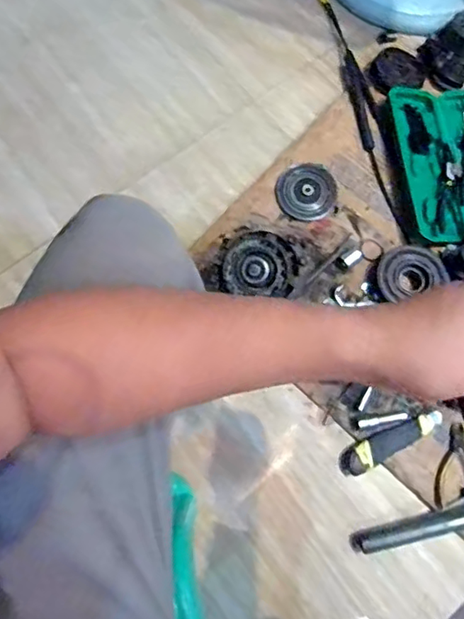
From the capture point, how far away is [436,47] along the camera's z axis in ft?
3.179

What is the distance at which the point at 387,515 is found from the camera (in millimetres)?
857

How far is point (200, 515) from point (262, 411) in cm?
17.3

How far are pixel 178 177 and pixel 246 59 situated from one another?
0.292m

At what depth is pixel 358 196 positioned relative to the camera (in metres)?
0.938

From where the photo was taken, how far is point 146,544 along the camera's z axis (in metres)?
0.456

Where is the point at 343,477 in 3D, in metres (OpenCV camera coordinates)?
(0.168, 0.249, 0.865)

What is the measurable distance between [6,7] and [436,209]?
0.928 m

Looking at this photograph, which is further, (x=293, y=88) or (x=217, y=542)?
(x=293, y=88)

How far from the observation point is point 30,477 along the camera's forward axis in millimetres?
407

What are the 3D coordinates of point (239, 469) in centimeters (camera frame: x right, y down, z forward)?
(1.0, 23.6, 85.2)

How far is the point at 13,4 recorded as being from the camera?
100.9 centimetres

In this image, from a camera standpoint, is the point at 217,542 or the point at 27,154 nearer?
the point at 217,542

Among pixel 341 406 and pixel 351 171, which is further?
pixel 351 171

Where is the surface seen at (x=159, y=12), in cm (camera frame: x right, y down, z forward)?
(-15.0, -61.8, 103.9)

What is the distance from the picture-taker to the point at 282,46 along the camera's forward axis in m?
1.019

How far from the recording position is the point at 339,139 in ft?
3.151

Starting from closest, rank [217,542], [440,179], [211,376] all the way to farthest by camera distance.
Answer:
[211,376]
[217,542]
[440,179]

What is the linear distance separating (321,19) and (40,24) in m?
0.576

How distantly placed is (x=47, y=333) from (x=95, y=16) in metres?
0.956

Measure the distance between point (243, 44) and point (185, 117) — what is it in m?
0.208

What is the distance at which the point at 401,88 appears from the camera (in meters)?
0.956

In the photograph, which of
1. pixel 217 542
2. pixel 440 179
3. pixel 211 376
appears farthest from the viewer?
pixel 440 179
